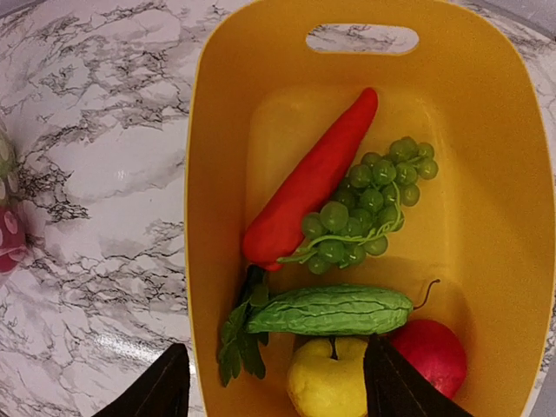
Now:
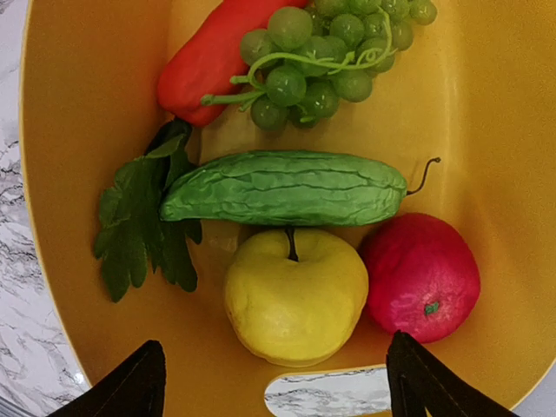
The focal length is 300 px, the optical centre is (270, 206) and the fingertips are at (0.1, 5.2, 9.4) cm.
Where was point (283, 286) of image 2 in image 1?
[327, 376]
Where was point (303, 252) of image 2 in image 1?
[341, 353]
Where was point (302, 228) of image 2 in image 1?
[340, 336]
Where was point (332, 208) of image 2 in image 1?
[360, 325]
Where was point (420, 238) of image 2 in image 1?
[420, 340]
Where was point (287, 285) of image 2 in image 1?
[330, 375]
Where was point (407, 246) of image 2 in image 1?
[411, 346]
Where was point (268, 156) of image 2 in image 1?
[318, 293]
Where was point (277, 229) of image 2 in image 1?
[324, 338]
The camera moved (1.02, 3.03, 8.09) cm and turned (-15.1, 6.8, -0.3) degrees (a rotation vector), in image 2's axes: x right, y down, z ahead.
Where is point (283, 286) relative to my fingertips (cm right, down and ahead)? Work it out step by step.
Same point in image 1: (327, 376)
Lens distortion: too large to triangulate
Depth by eye ≈ 12.3 cm
Right of the camera = (x - centre x) * depth / focal length = (283 - 270) * 12.3 / 300 = 0.5 cm
Down from the camera = (y - centre y) * depth / focal length = (286 - 206) * 12.3 / 300 = 3.3 cm
Offset = (right, down, depth) - fingertips = (0.5, 3.3, 12.3) - (0.1, 5.2, 9.4) = (0.4, -1.9, 2.9) cm
Between the fingers? no
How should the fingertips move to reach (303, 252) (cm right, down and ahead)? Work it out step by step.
Same point in image 1: (341, 353)
Lens distortion: too large to triangulate
Depth by eye ≈ 14.4 cm
Right of the camera = (x - centre x) * depth / focal length = (303 - 270) * 14.4 / 300 = 1.6 cm
Down from the camera = (y - centre y) * depth / focal length = (252 - 206) * 14.4 / 300 = 2.2 cm
Offset = (right, down, depth) - fingertips = (1.6, 2.2, 14.4) - (0.1, 5.2, 9.4) = (1.5, -3.0, 5.0) cm
Between the fingers? no
